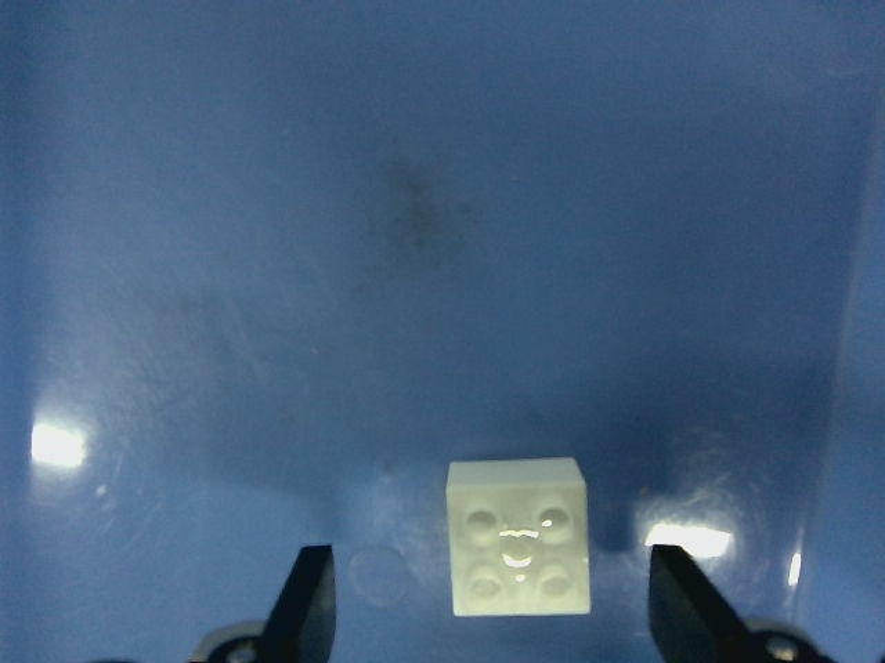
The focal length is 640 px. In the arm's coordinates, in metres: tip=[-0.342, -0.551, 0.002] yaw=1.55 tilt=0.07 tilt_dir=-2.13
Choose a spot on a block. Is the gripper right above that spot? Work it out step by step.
Block: pixel (519, 535)
Going straight down, the gripper lands at: (495, 563)
Gap right in the image ≈ 0.006 m
Gap up in the image ≈ 0.011 m
Image right, in the arm's axes = (cos(yaw), sin(yaw)) = (cos(1.55), sin(1.55)) = (0.021, 1.000)
Image up, in the arm's axes = (-sin(yaw), cos(yaw)) = (-1.000, 0.021)
Move = gap right × image right + gap up × image up = 0.006 × (0.021, 1.000) + 0.011 × (-1.000, 0.021) = (-0.011, 0.006) m
Target = tip + move = (-0.342, -0.551) + (-0.011, 0.006) = (-0.353, -0.545) m
Distance to move = √((-0.011)² + 0.006²) = 0.013 m
Lined up (within 0.02 m)? 0.013 < 0.02, so yes
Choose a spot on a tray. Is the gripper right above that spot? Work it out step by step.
Tray: pixel (415, 207)
Going straight down, the gripper lands at: (495, 563)
Gap right in the image ≈ -0.019 m
Gap up in the image ≈ 0.089 m
Image right, in the arm's axes = (cos(yaw), sin(yaw)) = (cos(1.55), sin(1.55)) = (0.021, 1.000)
Image up, in the arm's axes = (-sin(yaw), cos(yaw)) = (-1.000, 0.021)
Move = gap right × image right + gap up × image up = -0.019 × (0.021, 1.000) + 0.089 × (-1.000, 0.021) = (-0.089, -0.017) m
Target = tip + move = (-0.342, -0.551) + (-0.089, -0.017) = (-0.431, -0.568) m
Distance to move = √((-0.089)² + (-0.017)²) = 0.091 m
Lined up (within 0.02 m)? 0.091 ≥ 0.02, so no
